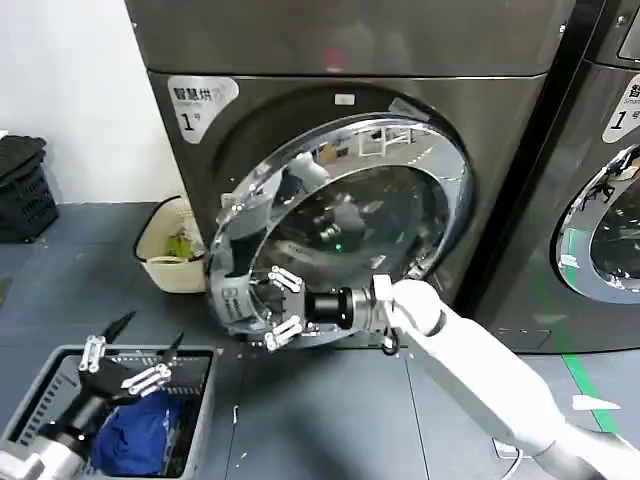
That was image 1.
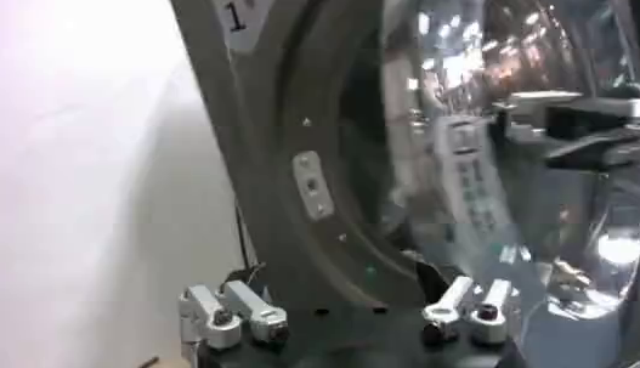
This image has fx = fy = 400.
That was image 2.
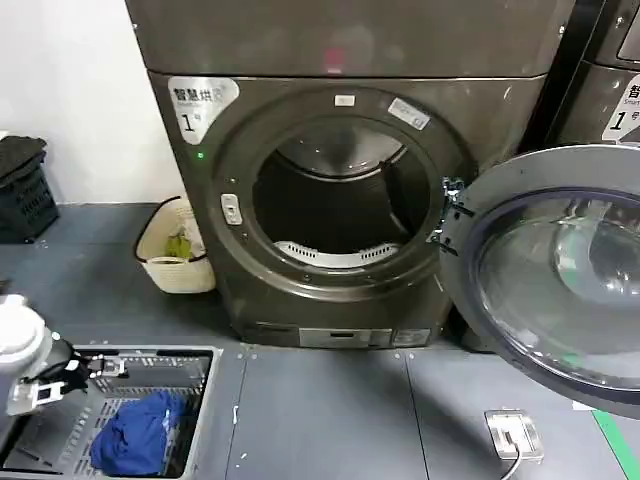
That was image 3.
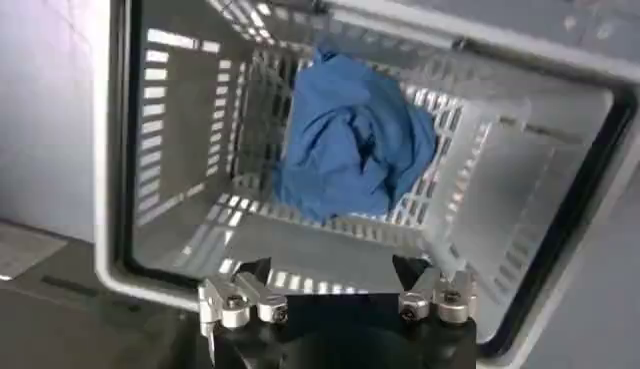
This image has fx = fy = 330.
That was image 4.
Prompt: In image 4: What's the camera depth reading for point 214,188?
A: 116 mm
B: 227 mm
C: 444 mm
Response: C

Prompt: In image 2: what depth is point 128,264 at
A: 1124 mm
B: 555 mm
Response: A

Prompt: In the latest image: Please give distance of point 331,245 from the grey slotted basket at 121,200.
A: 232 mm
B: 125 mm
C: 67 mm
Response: A

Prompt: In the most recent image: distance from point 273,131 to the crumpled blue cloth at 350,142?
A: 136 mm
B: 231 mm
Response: A

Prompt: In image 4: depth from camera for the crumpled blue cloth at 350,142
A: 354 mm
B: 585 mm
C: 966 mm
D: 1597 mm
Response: A

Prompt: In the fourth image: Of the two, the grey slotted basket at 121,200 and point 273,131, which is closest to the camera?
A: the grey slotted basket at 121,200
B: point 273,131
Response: A

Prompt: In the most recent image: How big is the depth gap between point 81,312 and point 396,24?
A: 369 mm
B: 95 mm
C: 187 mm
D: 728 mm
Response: C

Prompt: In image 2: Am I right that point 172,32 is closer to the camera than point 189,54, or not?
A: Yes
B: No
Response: B

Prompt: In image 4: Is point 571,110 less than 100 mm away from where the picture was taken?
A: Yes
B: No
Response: B

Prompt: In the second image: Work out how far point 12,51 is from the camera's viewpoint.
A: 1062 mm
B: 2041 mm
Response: A

